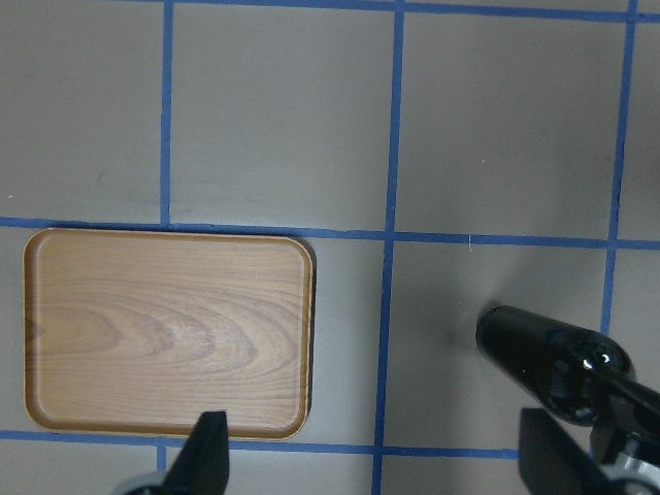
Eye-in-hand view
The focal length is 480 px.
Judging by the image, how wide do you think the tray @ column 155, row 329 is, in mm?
My estimate is 312 millimetres.
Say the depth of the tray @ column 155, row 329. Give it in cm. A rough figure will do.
The depth is 52 centimetres.
